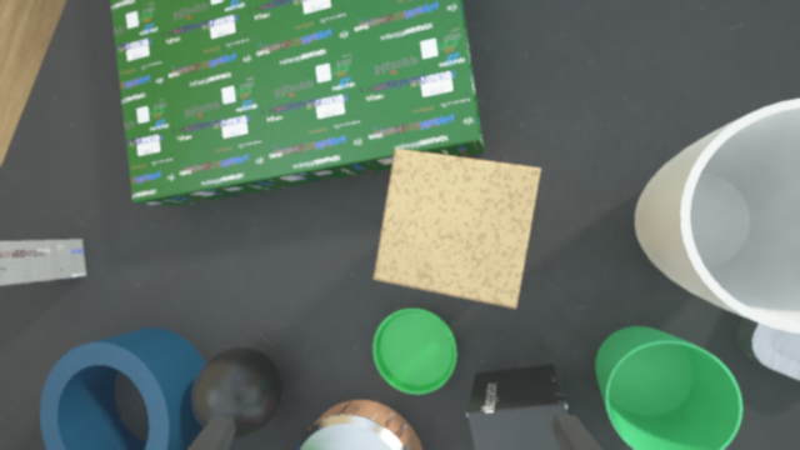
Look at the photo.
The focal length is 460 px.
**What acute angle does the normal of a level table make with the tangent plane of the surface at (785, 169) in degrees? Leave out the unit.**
7

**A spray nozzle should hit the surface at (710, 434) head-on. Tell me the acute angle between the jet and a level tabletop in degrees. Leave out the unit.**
4

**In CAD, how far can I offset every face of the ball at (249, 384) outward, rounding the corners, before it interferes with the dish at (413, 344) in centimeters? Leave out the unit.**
6.5

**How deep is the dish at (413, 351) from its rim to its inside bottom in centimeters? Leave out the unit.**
0.7

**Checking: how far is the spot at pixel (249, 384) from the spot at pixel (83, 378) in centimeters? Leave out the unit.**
14.2

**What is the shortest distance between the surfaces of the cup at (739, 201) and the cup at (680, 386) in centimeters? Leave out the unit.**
2.4

